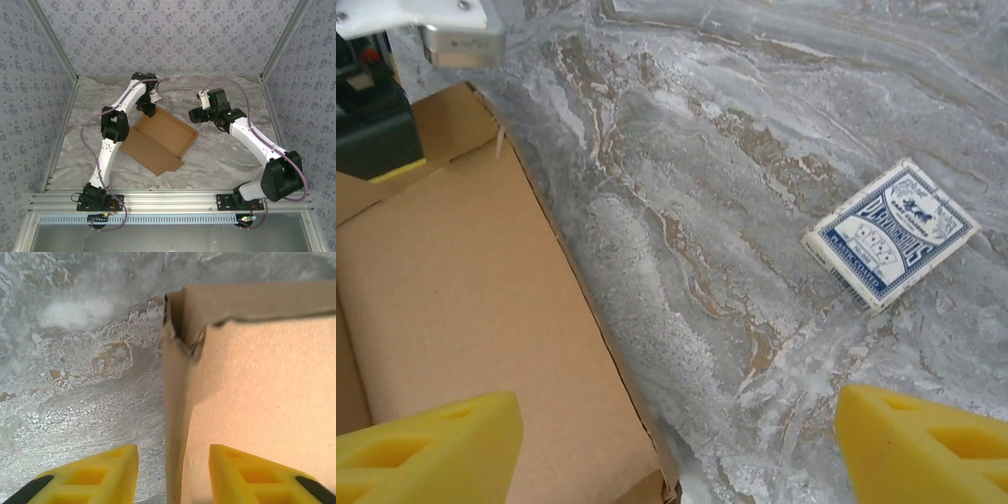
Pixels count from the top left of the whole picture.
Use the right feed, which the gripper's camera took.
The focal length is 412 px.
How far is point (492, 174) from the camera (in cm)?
30.2
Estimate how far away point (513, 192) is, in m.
0.295
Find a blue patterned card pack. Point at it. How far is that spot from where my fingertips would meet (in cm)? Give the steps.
Where the fingertips would meet: pixel (678, 407), depth ≈ 9.3 cm
Blue patterned card pack: pixel (891, 233), depth ≈ 25.8 cm
Forward = object depth − fingertip depth = 25.8 − 9.3 = 16.5 cm
Right of the fingertips ≈ 13.7 cm
Down from the fingertips ≈ -4.7 cm
Straight-line distance = √(forward² + right² + down²) = √(16.5² + 13.7² + (-4.7)²) = 22.0 cm
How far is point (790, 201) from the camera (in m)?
0.290
